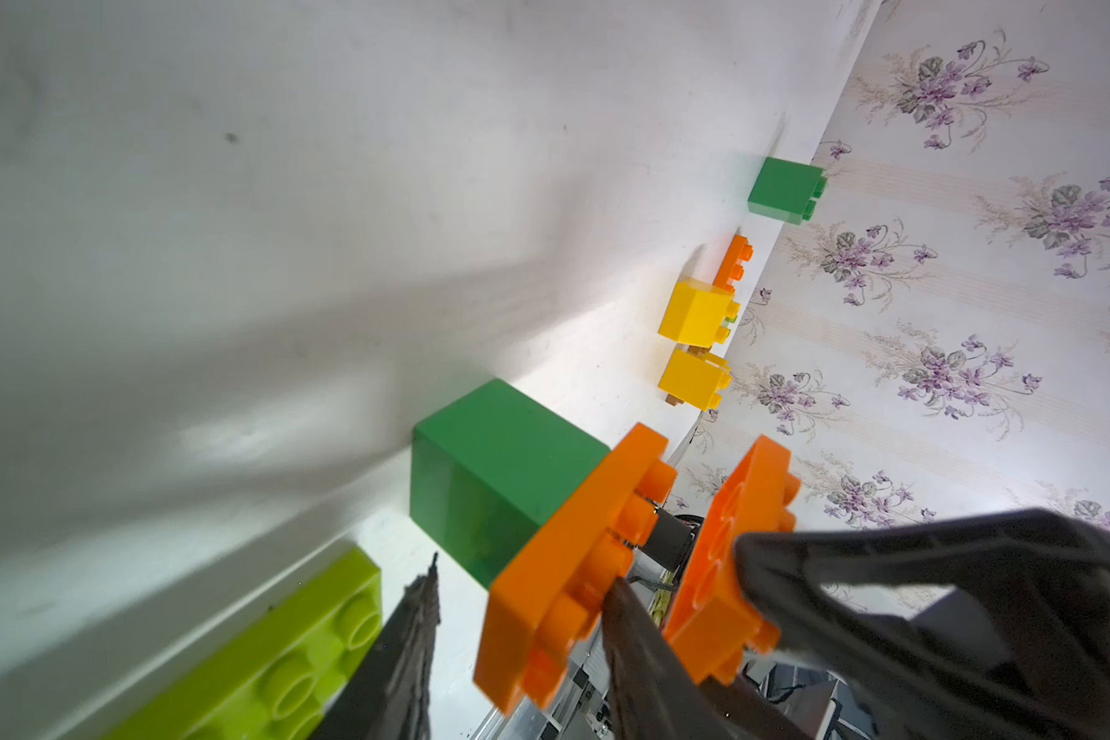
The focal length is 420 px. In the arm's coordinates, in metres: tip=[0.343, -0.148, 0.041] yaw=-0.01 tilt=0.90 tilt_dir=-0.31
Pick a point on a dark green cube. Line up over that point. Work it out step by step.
Dark green cube: pixel (498, 469)
Spot straight below the gripper: (473, 553)
Gap right in the image ≈ 0.011 m
Gap up in the image ≈ 0.020 m
Image right, in the arm's axes = (cos(yaw), sin(yaw)) = (cos(-0.01), sin(-0.01)) = (1.000, -0.010)
Image up, in the arm's axes = (-sin(yaw), cos(yaw)) = (0.010, 1.000)
Move = gap right · image right + gap up · image up = 0.011 · (1.000, -0.010) + 0.020 · (0.010, 1.000) = (0.011, 0.020) m
Target = tip + move = (0.343, -0.148) + (0.011, 0.020) = (0.354, -0.128) m
Length of the move = √(0.011² + 0.020²) = 0.023 m
Lined up before the move (within 0.02 m)? 0.023 ≥ 0.02, so no
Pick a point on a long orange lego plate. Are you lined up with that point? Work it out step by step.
Long orange lego plate: pixel (551, 576)
Spot straight below the gripper: (473, 553)
Gap right in the image ≈ 0.000 m
Gap up in the image ≈ 0.023 m (as if seen from straight overhead; perspective puts the point's pixel below the landing spot)
Image right, in the arm's axes = (cos(yaw), sin(yaw)) = (cos(-0.01), sin(-0.01)) = (1.000, -0.010)
Image up, in the arm's axes = (-sin(yaw), cos(yaw)) = (0.010, 1.000)
Move = gap right · image right + gap up · image up = 0.000 · (1.000, -0.010) + 0.023 · (0.010, 1.000) = (0.000, 0.023) m
Target = tip + move = (0.343, -0.148) + (0.000, 0.023) = (0.343, -0.125) m
Length of the move = √(0.000² + 0.023²) = 0.023 m
Lined up (within 0.02 m)? 0.023 ≥ 0.02, so no
